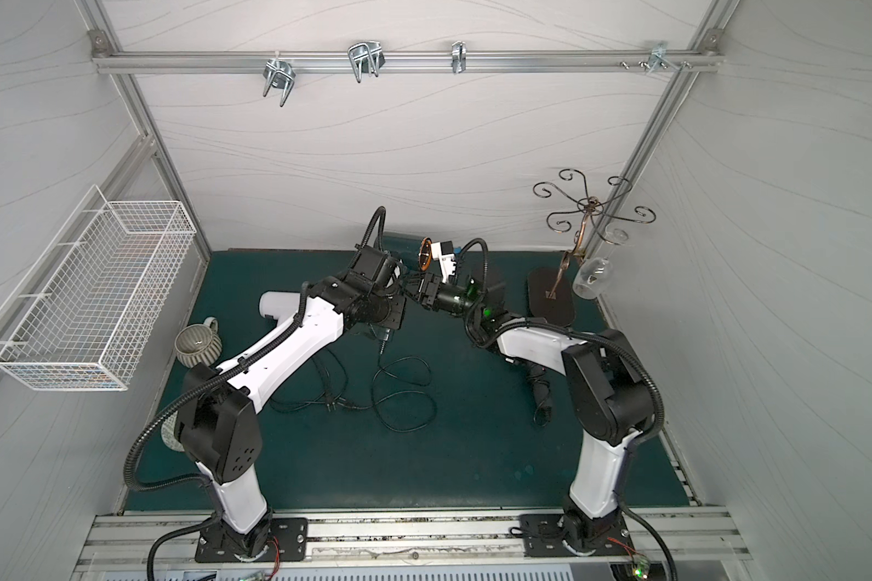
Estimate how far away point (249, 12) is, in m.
0.78
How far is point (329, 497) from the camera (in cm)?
81.1
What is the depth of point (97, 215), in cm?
75.1
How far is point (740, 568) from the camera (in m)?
0.72
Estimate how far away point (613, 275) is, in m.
0.89
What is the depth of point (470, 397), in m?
0.93
